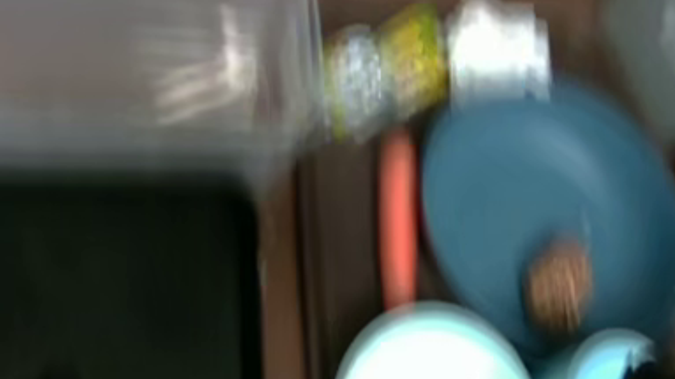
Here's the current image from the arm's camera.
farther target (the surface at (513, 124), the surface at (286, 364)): the surface at (513, 124)
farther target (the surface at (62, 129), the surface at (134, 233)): the surface at (134, 233)
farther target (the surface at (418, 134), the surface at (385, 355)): the surface at (418, 134)
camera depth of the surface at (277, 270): 37.2 cm
